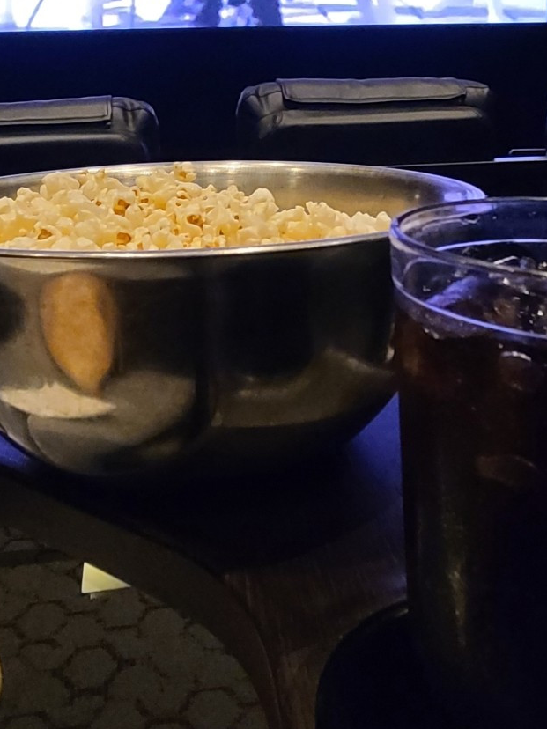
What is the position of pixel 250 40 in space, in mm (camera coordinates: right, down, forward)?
(-104, -1479, 4530)

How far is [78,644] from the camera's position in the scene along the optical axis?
1.81m

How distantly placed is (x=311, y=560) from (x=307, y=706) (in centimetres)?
11

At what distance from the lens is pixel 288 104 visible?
218 cm

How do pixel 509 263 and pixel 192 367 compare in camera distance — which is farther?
pixel 192 367

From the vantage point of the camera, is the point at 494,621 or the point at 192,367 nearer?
the point at 494,621

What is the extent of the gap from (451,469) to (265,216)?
33 cm

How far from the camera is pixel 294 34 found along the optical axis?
4.53 m

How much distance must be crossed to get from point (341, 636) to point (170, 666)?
1307mm

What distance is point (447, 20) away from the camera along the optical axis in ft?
14.8

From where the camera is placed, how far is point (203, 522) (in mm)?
609

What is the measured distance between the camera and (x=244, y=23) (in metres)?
4.43

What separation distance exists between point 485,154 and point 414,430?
1.91 m

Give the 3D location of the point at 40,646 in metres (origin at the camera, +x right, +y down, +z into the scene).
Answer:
(-0.39, 0.47, 1.80)

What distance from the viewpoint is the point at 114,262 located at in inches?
20.5

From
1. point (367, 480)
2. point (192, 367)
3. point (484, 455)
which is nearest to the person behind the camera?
point (484, 455)

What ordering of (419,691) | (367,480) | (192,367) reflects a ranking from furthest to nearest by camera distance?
(367,480)
(192,367)
(419,691)

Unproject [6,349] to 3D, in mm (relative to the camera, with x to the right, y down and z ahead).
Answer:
(-148, -10, 577)

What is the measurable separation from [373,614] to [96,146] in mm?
1564

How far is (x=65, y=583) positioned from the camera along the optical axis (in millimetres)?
1980

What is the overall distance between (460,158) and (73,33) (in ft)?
8.84

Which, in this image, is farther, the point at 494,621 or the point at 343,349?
the point at 343,349

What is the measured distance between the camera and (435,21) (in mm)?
4506
